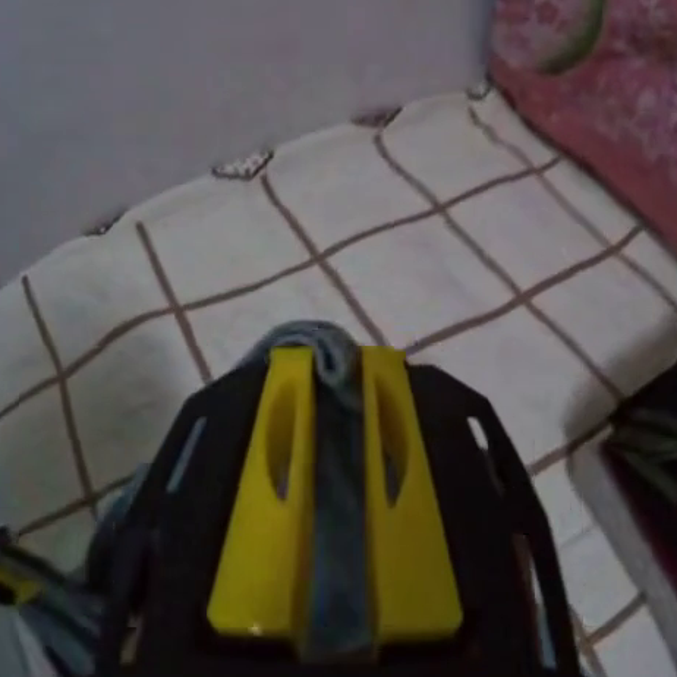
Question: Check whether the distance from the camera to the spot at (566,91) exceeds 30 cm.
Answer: yes

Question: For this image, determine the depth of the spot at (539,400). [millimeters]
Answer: 497 mm

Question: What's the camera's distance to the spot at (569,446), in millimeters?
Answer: 460 mm

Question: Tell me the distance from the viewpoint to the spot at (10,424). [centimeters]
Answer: 52.7 cm

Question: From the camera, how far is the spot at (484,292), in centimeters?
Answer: 58.9 cm

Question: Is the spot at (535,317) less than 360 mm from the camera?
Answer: no

